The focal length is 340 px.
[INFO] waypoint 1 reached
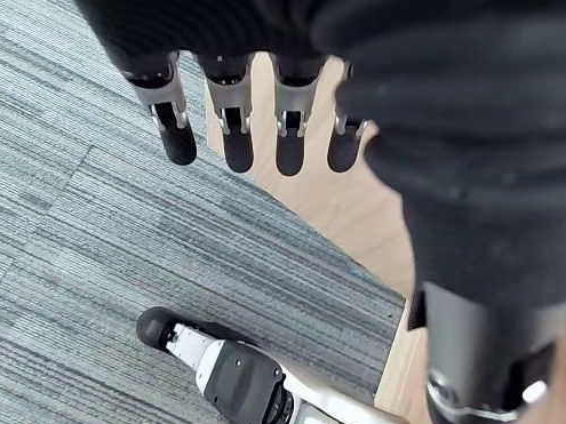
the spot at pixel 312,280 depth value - 0.571 m.
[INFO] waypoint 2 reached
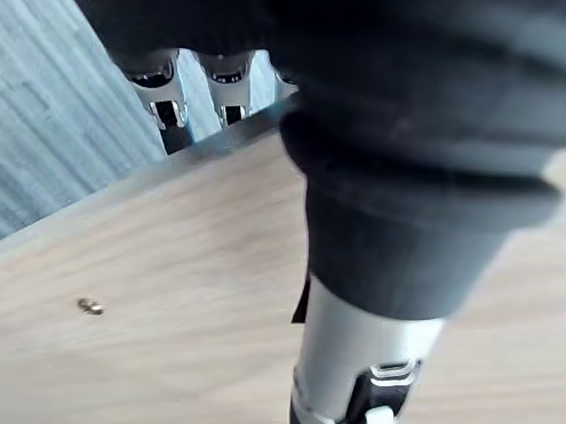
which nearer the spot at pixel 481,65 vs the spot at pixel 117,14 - The spot at pixel 481,65.
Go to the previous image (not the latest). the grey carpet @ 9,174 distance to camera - 0.528 m.
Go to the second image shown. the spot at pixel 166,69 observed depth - 0.129 m.
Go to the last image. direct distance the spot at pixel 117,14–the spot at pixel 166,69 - 0.061 m.
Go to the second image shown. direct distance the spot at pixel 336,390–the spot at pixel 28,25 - 1.059 m.
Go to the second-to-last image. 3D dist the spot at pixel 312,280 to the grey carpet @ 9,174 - 0.494 m.
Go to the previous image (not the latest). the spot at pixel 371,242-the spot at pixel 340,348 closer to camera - The spot at pixel 371,242.
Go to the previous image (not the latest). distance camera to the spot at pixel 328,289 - 0.572 m.
